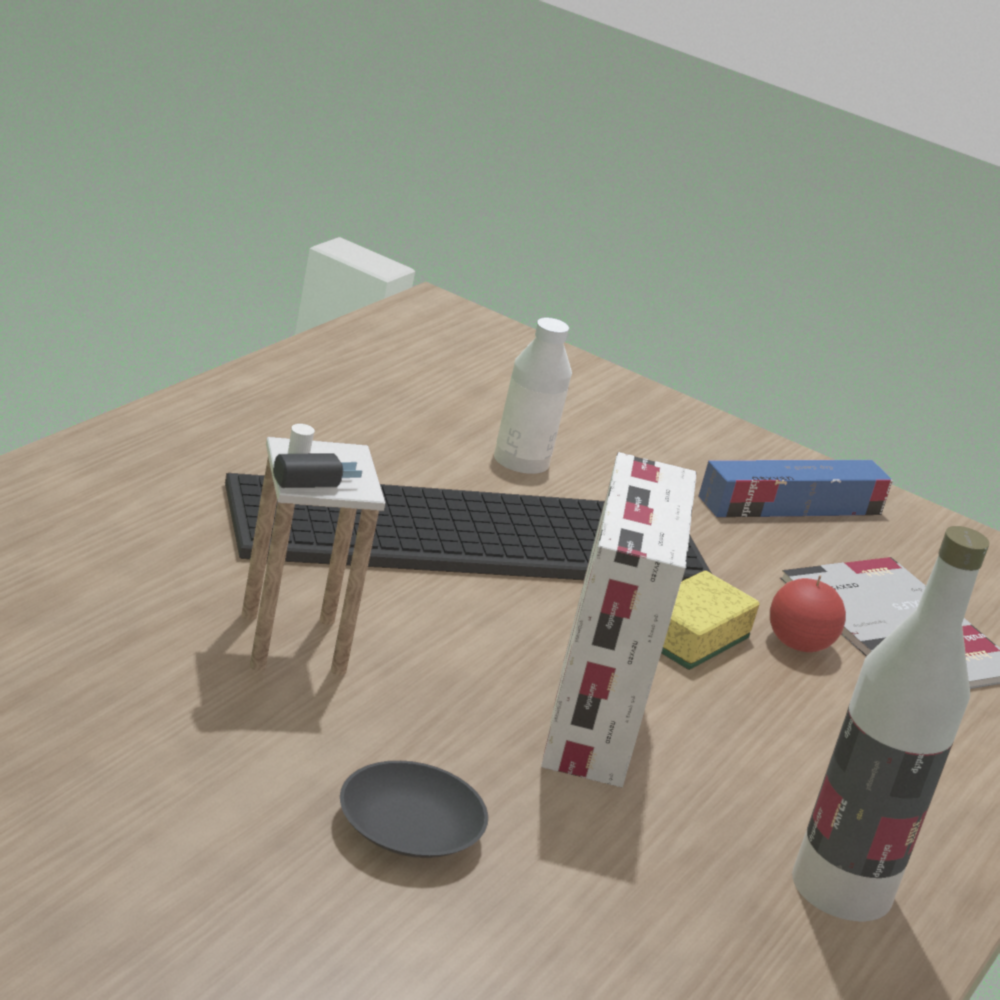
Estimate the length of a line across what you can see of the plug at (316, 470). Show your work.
Real span ≈ 6.8 cm
Opposite edges: (273, 470), (361, 470)
Span in the image = 361 - 273 = 88 px
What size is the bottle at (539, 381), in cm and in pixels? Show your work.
Real span ≈ 15.5 cm
Opposite edges: (518, 471), (554, 319)
Span in the image = √((554 - 518)² + (471 - 319)²) = 156 px
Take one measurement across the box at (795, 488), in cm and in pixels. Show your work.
Real span ≈ 5.5 cm
Opposite edges: (795, 460), (795, 515)
Span in the image = 515 - 460 = 55 px
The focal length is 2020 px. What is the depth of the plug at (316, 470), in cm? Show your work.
Distance from the camera = focal length × real span / span in the image = 2020 × 6.8 / 88 = 156.1 cm
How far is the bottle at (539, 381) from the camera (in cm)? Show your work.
Distance from the camera = focal length × real span / span in the image = 2020 × 15.5 / 156 = 200.7 cm
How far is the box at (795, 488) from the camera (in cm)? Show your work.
Distance from the camera = focal length × real span / span in the image = 2020 × 5.5 / 55 = 202.0 cm
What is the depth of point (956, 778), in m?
1.648
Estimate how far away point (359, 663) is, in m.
1.618
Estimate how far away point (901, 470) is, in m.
4.014
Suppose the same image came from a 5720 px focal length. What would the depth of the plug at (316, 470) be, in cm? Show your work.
Distance from the camera = focal length × real span / span in the image = 5720 × 6.8 / 88 = 442.0 cm
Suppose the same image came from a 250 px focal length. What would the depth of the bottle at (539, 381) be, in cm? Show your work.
Distance from the camera = focal length × real span / span in the image = 250 × 15.5 / 156 = 24.8 cm
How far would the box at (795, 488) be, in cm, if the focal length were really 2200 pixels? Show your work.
Distance from the camera = focal length × real span / span in the image = 2200 × 5.5 / 55 = 220.0 cm
